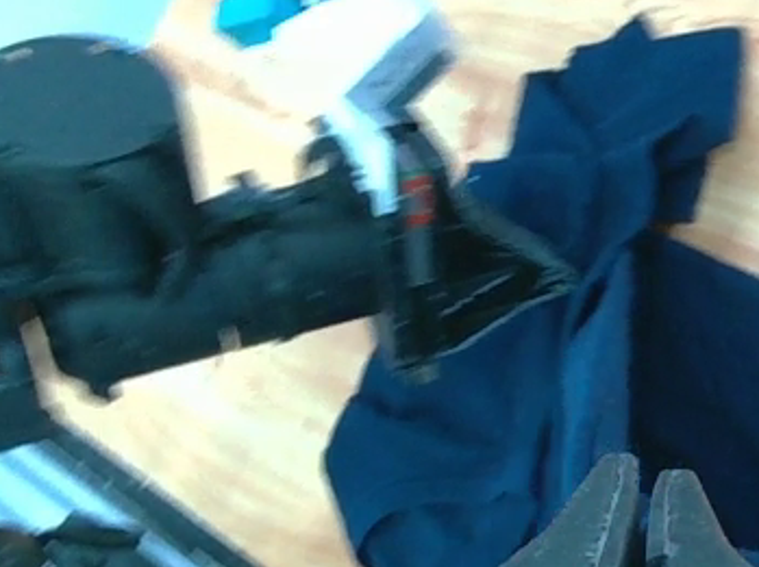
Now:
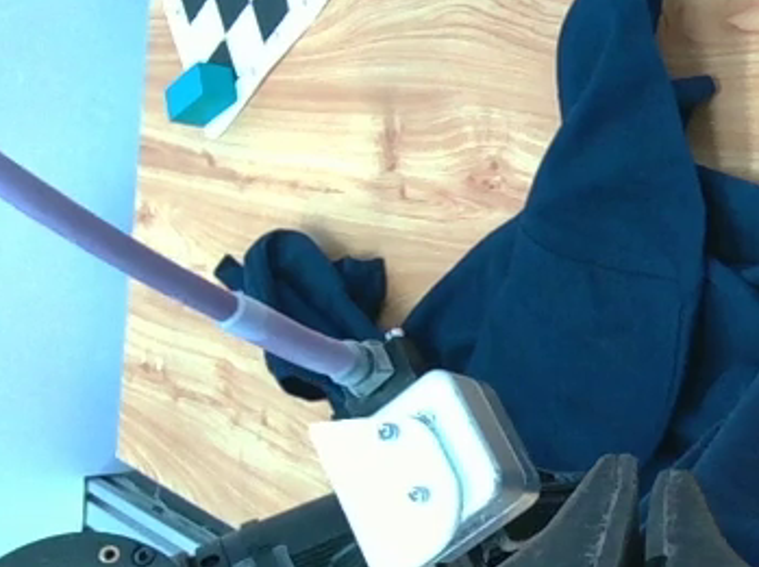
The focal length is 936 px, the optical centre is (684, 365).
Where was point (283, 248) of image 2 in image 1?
hidden
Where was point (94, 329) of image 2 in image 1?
hidden
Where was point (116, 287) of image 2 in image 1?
hidden
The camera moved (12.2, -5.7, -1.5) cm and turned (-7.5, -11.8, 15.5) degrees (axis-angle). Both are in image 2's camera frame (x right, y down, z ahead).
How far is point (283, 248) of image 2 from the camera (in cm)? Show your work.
Same point in image 1: hidden, so can't triangulate
Estimated depth: about 57.1 cm
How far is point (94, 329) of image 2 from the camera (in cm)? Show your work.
Same point in image 1: hidden, so can't triangulate
Estimated depth: about 78.5 cm
